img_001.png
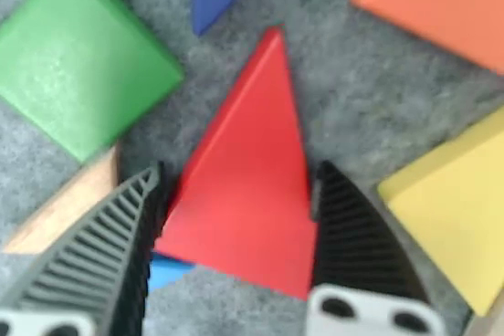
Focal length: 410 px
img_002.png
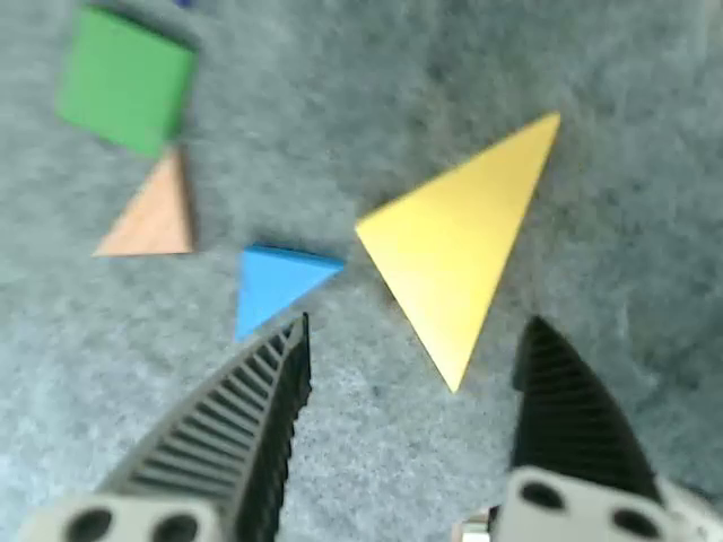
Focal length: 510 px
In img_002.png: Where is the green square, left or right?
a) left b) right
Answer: a
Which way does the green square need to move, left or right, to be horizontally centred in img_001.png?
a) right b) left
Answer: a
